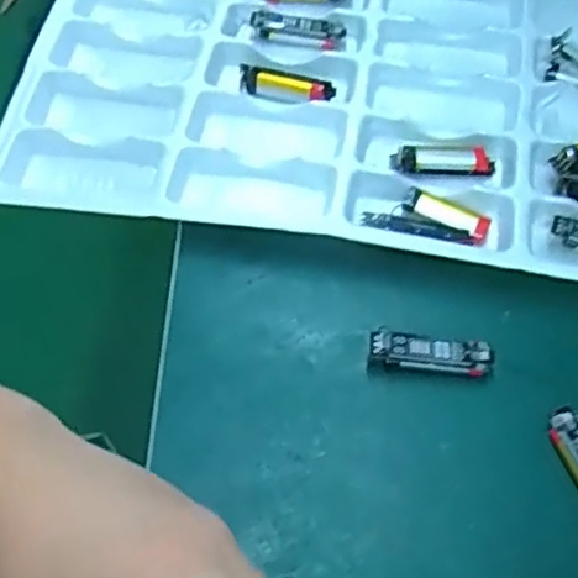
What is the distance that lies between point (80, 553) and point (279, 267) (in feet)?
0.786

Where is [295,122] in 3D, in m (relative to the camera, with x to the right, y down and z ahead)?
(0.005, -0.115, 0.525)

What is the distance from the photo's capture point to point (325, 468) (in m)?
0.409

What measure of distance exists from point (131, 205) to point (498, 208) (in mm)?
229

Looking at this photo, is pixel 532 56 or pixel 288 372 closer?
pixel 288 372

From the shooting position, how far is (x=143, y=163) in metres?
0.512

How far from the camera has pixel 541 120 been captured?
536 millimetres

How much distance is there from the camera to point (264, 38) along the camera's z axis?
567 mm

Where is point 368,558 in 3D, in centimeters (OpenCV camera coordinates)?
(4.0, 13.4, 38.5)

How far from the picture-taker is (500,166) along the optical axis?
511 millimetres

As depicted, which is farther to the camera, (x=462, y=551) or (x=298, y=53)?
(x=298, y=53)

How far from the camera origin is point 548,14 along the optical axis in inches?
22.54

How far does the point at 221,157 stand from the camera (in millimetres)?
499

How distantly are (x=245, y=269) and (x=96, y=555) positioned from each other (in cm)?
23.6

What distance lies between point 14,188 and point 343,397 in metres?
0.249

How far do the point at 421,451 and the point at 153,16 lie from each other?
1.263 feet

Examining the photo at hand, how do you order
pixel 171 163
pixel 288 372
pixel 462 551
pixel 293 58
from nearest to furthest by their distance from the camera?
pixel 462 551
pixel 288 372
pixel 171 163
pixel 293 58

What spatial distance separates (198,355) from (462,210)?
188 mm

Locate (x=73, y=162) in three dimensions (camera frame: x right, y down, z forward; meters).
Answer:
(-0.146, -0.086, 0.515)

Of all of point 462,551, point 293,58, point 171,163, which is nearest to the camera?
point 462,551

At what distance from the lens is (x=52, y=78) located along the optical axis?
0.533m

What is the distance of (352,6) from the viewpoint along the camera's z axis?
22.93 inches
